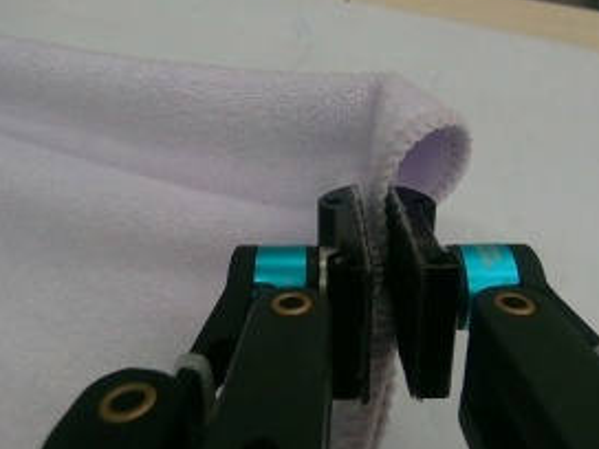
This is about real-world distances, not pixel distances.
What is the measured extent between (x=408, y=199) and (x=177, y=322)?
10.3 cm

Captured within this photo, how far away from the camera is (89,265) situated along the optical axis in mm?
184

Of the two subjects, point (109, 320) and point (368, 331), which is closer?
point (368, 331)

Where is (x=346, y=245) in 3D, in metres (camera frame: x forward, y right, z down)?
(0.084, 0.008, 0.004)

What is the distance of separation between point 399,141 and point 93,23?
0.249 meters

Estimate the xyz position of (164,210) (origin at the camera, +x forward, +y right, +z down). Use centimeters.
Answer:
(18.8, -5.2, -0.6)

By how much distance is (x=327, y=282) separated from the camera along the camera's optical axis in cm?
7.9

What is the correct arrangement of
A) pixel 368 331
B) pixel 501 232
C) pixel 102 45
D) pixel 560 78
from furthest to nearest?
pixel 102 45 → pixel 560 78 → pixel 501 232 → pixel 368 331

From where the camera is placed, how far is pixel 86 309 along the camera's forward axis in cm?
17.4

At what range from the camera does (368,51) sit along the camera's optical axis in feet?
0.818

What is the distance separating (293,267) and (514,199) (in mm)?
138

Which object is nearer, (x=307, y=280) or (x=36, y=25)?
(x=307, y=280)

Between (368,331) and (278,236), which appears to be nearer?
(368,331)

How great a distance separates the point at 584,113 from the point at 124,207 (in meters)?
0.207

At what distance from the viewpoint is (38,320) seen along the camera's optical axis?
0.174 m

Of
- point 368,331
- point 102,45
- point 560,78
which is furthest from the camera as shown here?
point 102,45

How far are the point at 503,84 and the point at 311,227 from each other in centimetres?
13.0

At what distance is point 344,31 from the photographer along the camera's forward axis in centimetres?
26.1

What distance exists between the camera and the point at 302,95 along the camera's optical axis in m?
0.160

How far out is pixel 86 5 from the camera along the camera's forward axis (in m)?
0.298

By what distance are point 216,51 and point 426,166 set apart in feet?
0.541

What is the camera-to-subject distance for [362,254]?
8.1 cm

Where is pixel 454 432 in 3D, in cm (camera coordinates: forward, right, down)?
(14.1, 4.6, 6.2)
